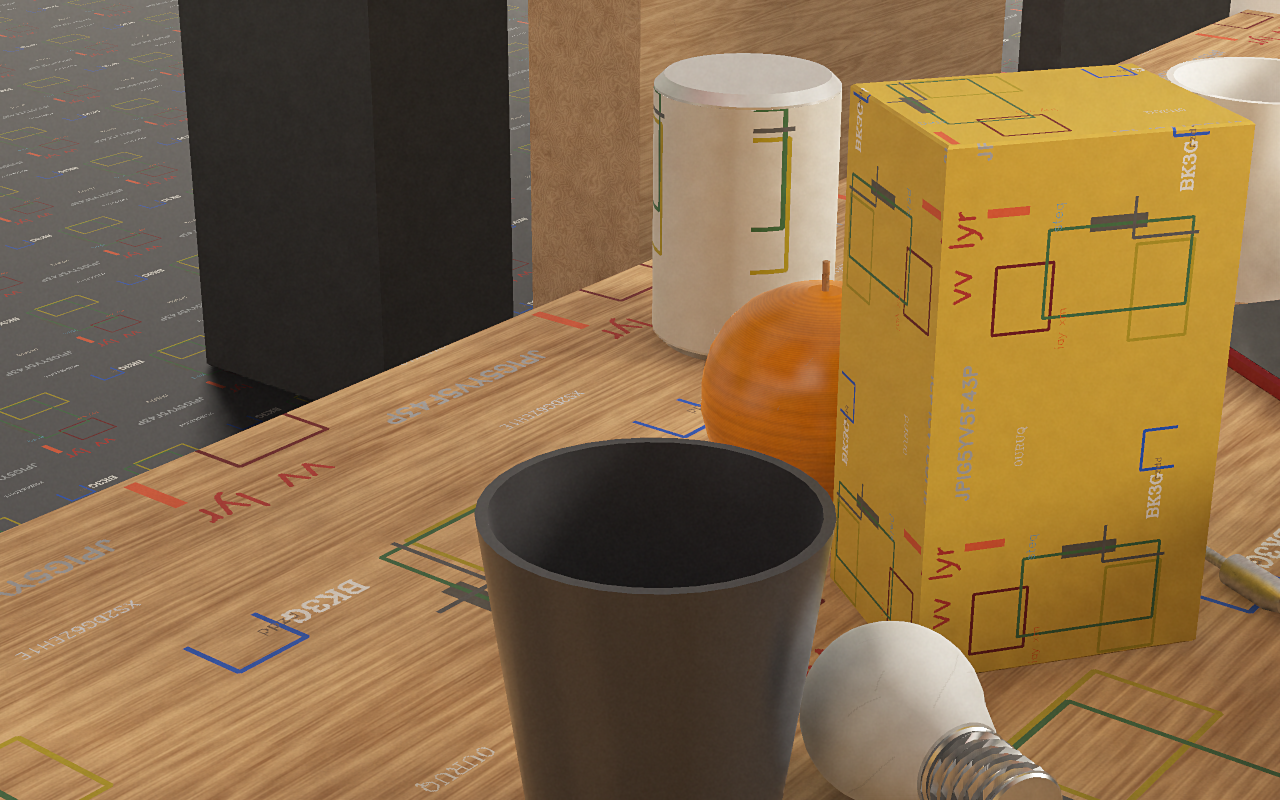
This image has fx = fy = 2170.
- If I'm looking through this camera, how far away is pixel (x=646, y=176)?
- approximately 1910 mm
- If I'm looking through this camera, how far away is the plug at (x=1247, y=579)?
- approximately 676 mm
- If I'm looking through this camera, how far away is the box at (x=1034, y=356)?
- approximately 602 mm
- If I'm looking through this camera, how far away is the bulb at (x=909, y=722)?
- approximately 543 mm
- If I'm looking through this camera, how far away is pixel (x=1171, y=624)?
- approximately 652 mm
